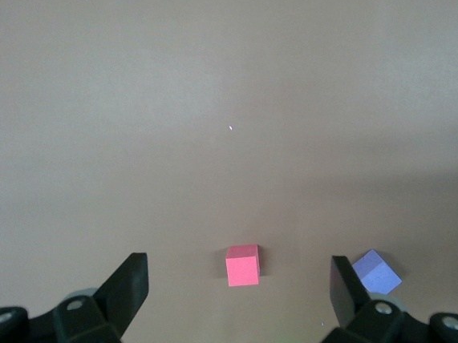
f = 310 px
Do you know how wide the red cube at column 241, row 264 is?
A. 4 centimeters
B. 7 centimeters

B.

Guess how far the red cube at column 241, row 264 is from the lens.
A. 30 centimeters
B. 62 centimeters

B.

